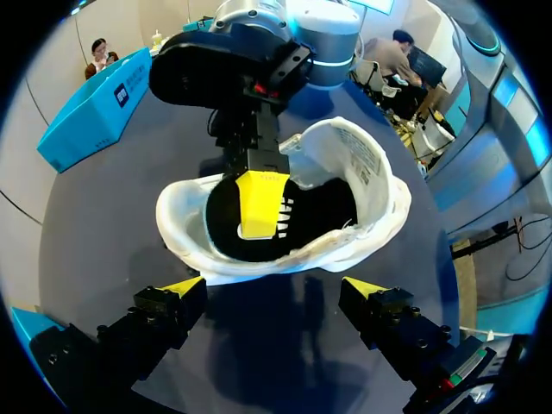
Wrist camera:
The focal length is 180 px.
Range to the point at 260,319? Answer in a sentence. The depth of the point at 260,319 is 17.8cm.
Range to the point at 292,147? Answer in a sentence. The depth of the point at 292,147 is 13.8cm.
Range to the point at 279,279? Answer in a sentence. The depth of the point at 279,279 is 19.9cm.
